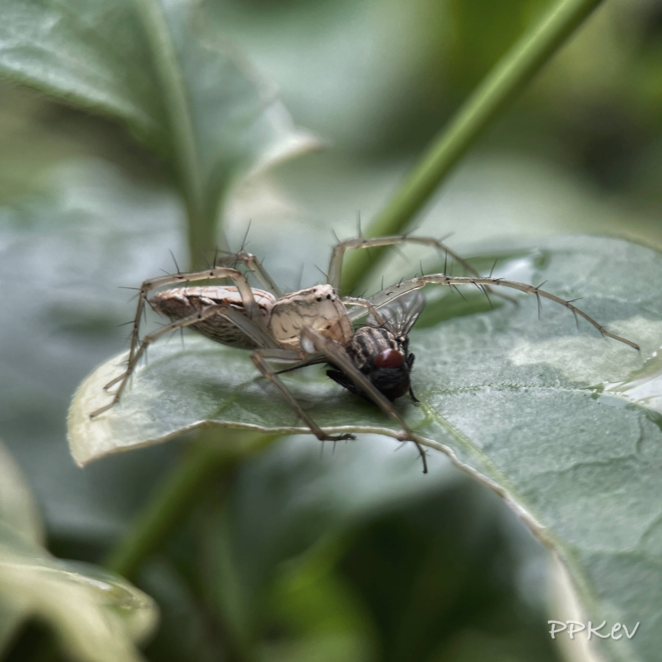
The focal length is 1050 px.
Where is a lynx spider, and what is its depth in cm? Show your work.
Position in the image: (296, 318)
Edge pixels: (133, 326), (638, 346)
Size in the image = √((638 − 133)² + (346 − 326)²) = 505 px
Real size ≈ 2.3 cm
Distance = focal length × real size ÷ size in the image = 1050 × 2.3 ÷ 505 = 4.8 cm
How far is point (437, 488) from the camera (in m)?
0.055
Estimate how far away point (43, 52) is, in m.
0.045
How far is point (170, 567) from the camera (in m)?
0.052
